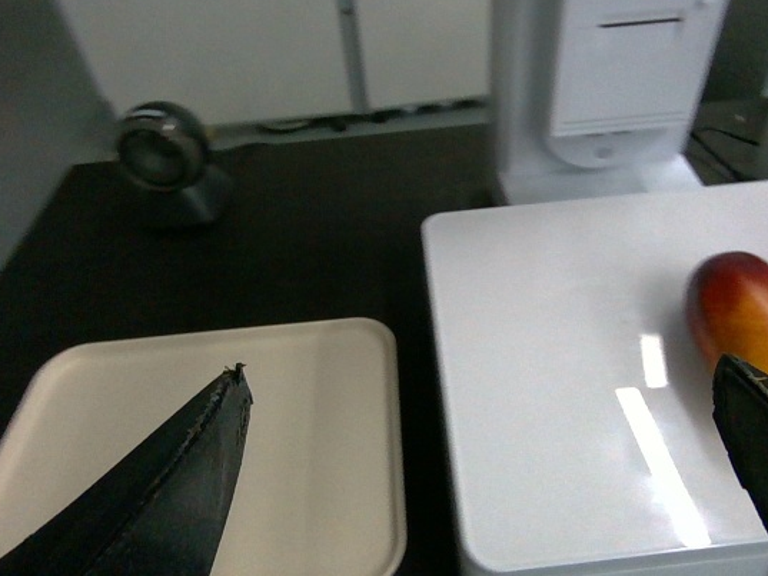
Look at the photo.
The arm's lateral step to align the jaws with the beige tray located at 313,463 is 89 mm to the left.
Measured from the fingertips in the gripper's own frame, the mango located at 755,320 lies 176 mm to the right, 128 mm down and 178 mm forward.
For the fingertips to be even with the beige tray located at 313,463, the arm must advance 204 mm.
